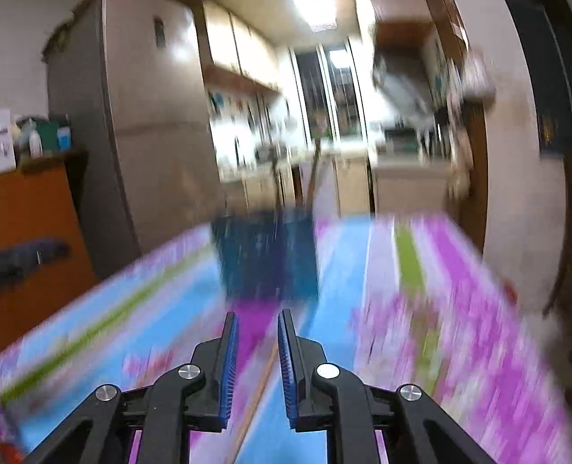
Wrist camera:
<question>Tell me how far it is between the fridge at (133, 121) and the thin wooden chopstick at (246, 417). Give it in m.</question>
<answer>0.966m</answer>
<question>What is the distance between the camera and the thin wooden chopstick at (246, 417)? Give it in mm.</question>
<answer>202mm</answer>
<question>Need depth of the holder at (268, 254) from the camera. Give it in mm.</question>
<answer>358mm</answer>
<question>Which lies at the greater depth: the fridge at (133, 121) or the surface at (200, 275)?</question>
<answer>the fridge at (133, 121)</answer>
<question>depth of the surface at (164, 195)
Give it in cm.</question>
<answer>96.6cm</answer>
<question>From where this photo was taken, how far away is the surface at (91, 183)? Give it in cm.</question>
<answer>87.2cm</answer>
